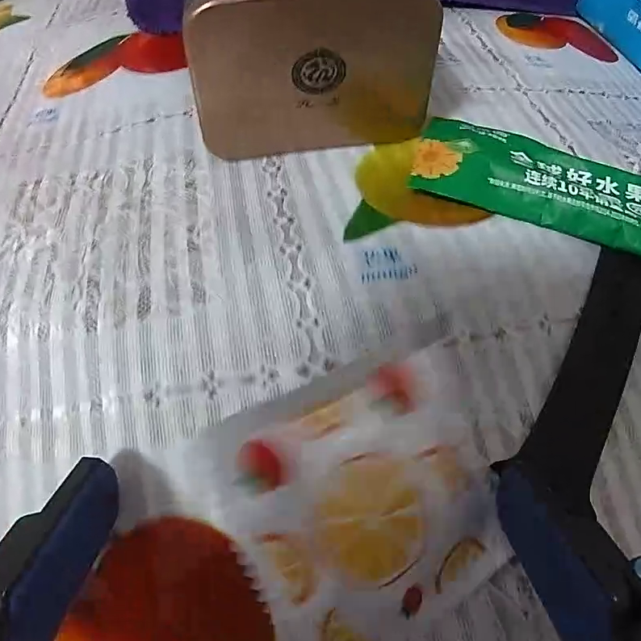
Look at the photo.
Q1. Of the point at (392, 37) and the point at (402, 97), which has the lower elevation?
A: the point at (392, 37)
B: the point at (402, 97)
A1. B

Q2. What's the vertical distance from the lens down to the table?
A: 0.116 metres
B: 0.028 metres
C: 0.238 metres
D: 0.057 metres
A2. A

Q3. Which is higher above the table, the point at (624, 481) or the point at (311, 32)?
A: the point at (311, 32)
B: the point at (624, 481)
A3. A

